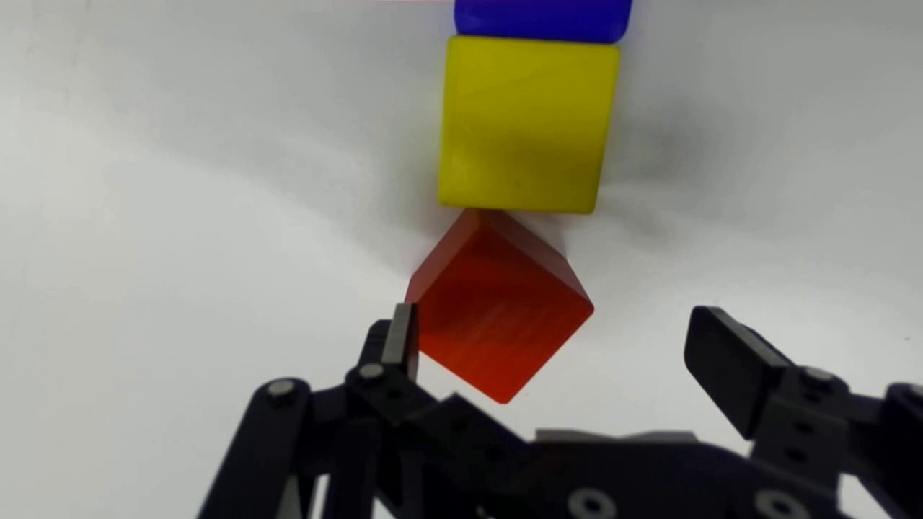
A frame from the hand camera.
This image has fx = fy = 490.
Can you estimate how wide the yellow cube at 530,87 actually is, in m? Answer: 0.049
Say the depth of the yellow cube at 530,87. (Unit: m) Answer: 0.143
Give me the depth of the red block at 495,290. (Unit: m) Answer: 0.167
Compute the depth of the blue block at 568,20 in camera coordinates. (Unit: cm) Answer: 13.8
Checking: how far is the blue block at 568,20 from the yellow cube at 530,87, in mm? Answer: 20
